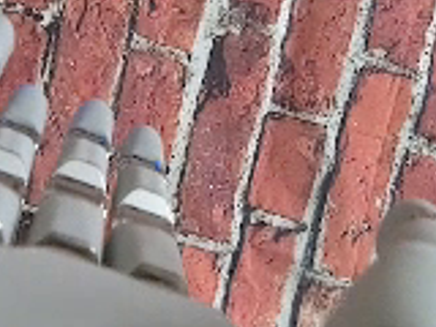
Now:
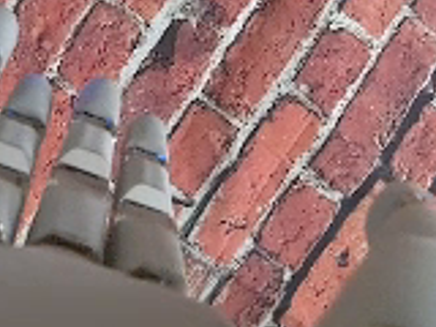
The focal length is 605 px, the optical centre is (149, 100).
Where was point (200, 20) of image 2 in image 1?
[243, 27]
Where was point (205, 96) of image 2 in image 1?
[277, 106]
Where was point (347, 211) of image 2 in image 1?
out of view
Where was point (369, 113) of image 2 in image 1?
out of view
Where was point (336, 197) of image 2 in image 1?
out of view
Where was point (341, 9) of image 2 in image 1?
out of view
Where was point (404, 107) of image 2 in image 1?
out of view
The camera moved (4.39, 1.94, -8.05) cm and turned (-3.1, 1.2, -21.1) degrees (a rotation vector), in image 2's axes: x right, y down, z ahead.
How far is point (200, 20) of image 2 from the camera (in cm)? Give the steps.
In image 1: (243, 27)
Lens distortion: small, but non-square pixels can throw off triangulation
Estimated depth ~ 64.7 cm
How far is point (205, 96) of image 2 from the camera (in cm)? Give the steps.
In image 1: (277, 106)
Lens distortion: small
Without the rotation = (277, 106) rotated by (3.1, -1.2, 21.1) degrees = (259, 117)
Shift in x = 259 - 205 = 54 px
Pixels from centre = 259 - 149 = 110 px
Depth = (focal length * move right - pixels from centre * move ahead) / shift = (605 * 4.39 - 110 * (-8.05)) / 54 = (2655.95 - (-885.5)) / 54 = 3541.45 / 54 = 65.6 cm
